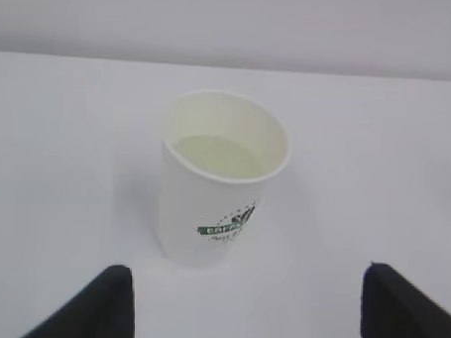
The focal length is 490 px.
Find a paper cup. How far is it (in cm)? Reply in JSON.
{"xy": [207, 203], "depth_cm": 29.2}
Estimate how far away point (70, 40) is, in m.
0.538
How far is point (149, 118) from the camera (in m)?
0.476
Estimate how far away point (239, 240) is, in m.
0.393
